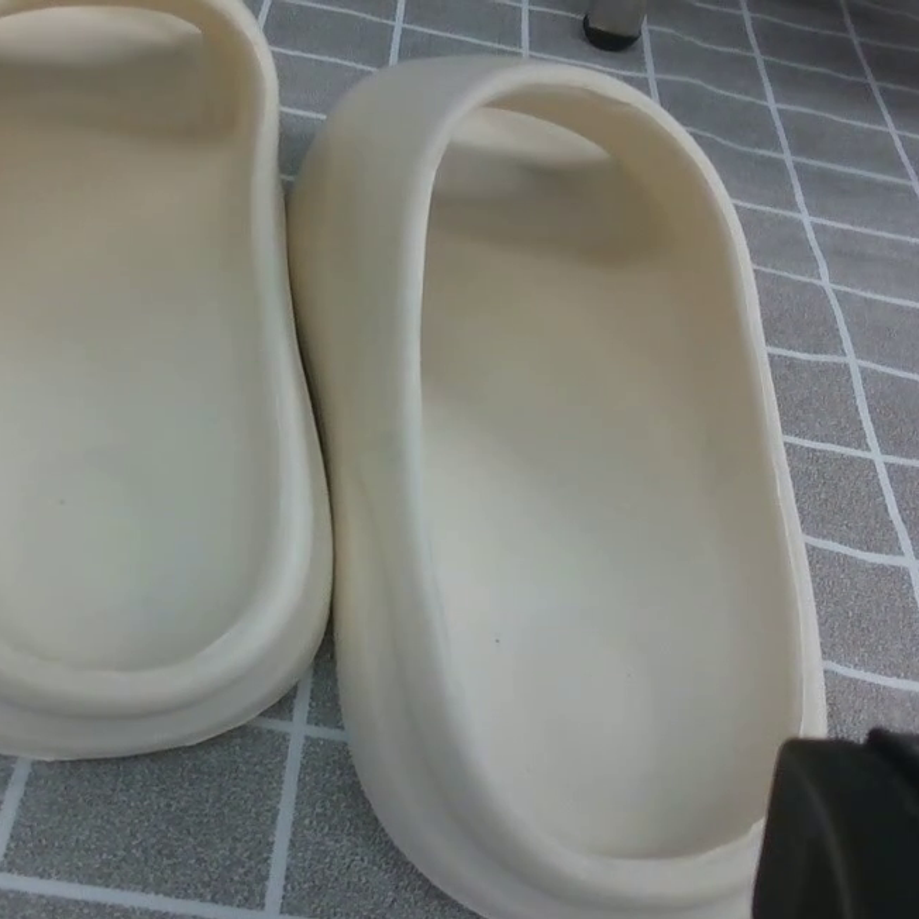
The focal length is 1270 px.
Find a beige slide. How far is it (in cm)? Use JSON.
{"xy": [565, 467], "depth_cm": 29.2}
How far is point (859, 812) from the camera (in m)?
0.097
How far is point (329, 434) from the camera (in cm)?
27.5
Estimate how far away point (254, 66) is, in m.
0.305
